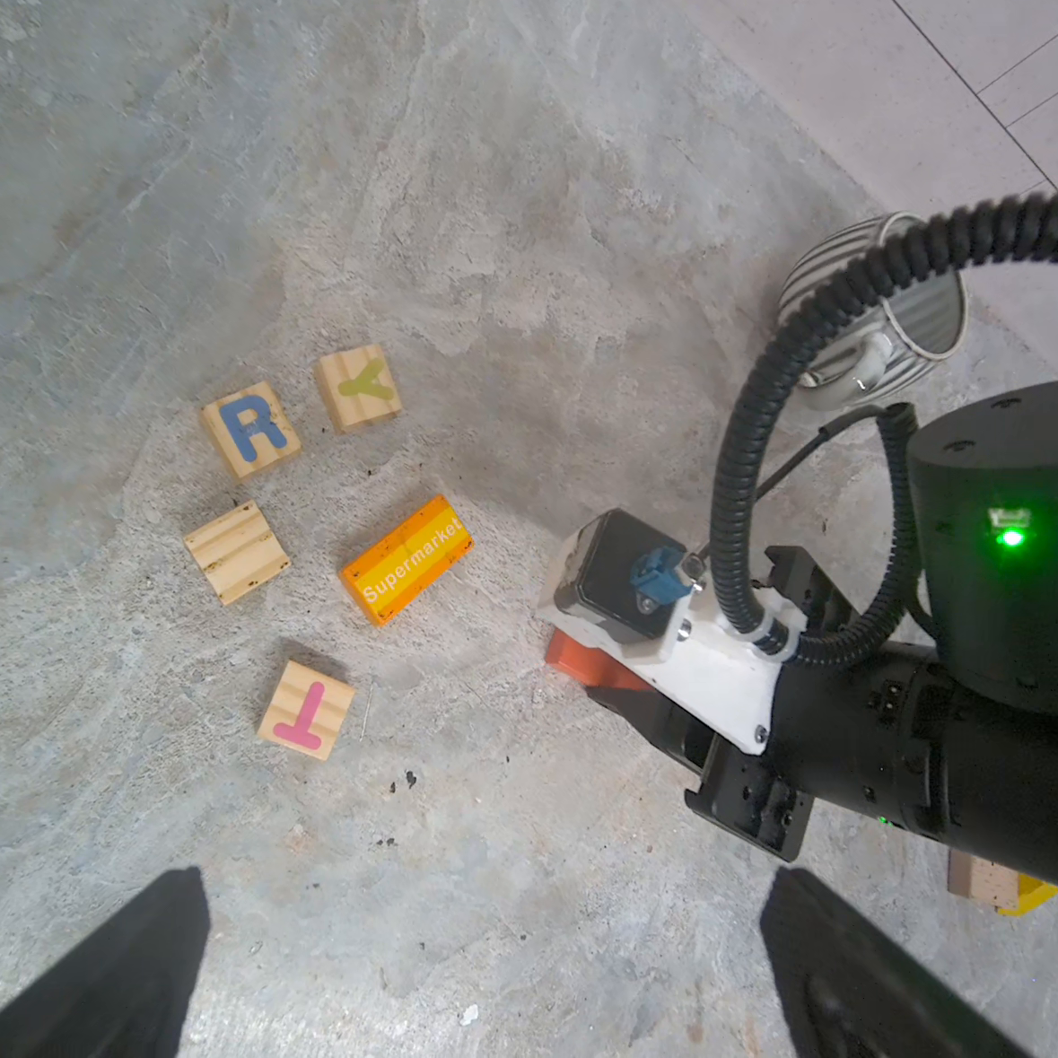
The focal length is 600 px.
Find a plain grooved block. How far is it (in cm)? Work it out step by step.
Position in the image: (239, 555)
Edges: (217, 519), (258, 585)
Span in the image = √((258 − 217)² + (585 − 519)²) = 78 px
Real span ≈ 2.9 cm
Distance from the camera = focal length × real span / span in the image = 600 × 2.9 / 78 = 22.3 cm
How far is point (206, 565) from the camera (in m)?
0.235
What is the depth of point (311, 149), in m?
0.287
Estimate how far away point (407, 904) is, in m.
0.267
